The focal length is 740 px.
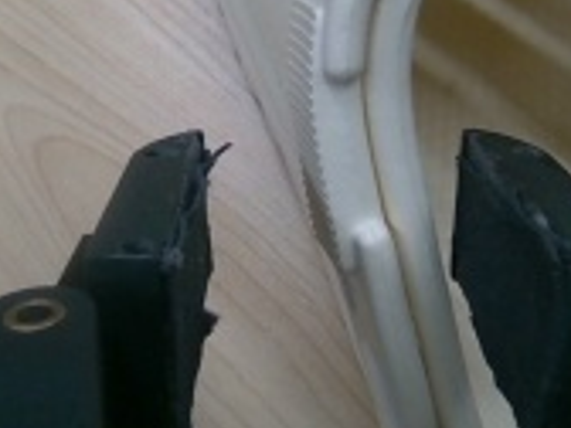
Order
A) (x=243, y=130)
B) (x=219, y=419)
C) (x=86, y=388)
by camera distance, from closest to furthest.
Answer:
(x=86, y=388)
(x=219, y=419)
(x=243, y=130)

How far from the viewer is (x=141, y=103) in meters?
0.198

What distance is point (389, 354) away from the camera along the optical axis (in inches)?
3.61

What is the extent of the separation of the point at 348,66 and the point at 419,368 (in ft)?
0.138

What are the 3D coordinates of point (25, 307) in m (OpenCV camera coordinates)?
(-0.025, 0.009, 0.071)

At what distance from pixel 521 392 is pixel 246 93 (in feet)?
0.420

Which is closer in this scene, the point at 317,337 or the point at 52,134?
the point at 317,337

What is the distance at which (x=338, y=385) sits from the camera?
0.169m

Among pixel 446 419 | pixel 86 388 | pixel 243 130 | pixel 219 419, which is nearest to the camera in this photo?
pixel 86 388

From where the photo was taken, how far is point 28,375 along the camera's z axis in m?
0.063

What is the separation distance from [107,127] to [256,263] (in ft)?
0.187

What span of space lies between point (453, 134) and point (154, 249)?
123mm

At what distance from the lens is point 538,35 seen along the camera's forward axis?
6.96 inches

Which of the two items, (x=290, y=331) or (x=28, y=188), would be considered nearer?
(x=290, y=331)

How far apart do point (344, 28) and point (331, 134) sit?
0.015m

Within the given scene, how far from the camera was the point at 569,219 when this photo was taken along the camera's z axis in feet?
0.256

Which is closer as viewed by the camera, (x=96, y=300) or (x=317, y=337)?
(x=96, y=300)

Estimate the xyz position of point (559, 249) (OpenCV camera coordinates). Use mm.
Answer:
(27, 3, 74)

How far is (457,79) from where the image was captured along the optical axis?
185 millimetres

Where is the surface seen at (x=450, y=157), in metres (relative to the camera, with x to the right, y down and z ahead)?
(0.040, -0.014, 0.181)

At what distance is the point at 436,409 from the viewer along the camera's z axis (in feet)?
0.312

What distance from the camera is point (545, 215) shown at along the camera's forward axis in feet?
0.259

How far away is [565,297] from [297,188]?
11.0 centimetres
